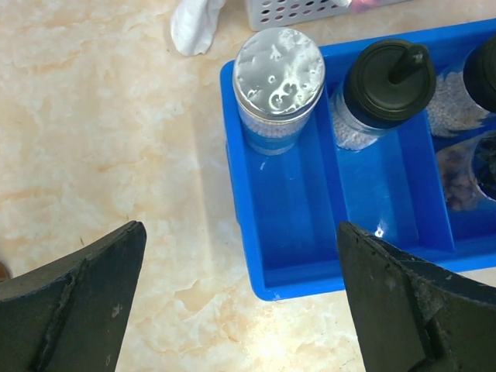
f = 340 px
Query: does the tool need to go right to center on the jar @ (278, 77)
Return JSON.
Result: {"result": true}
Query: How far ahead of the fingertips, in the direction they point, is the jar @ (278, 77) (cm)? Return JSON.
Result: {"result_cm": 10.1}
